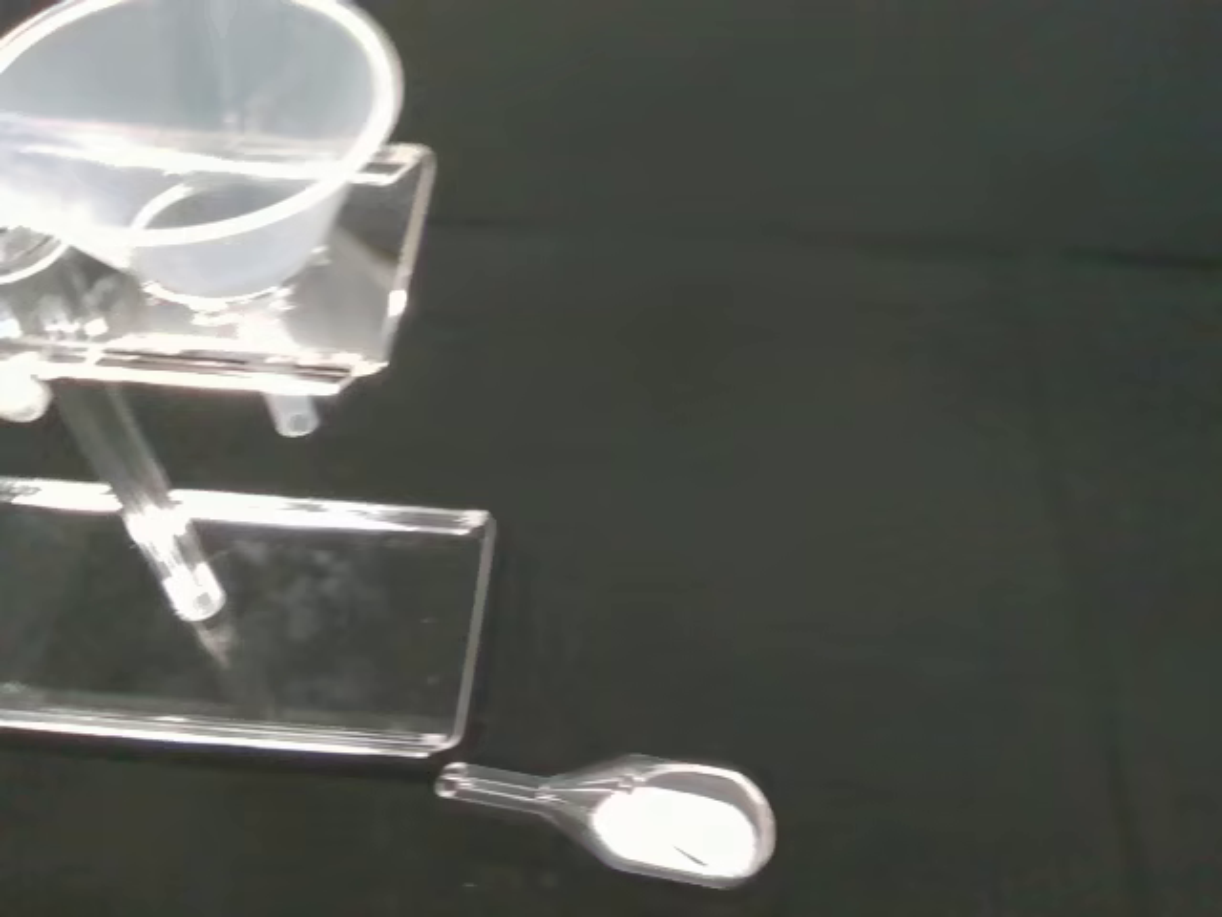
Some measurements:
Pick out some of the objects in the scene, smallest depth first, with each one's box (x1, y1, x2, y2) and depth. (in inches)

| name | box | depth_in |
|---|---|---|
| clear acrylic rack | [0, 0, 495, 757] | 10.5 |
| translucent plastic cup | [0, 0, 403, 300] | 10.8 |

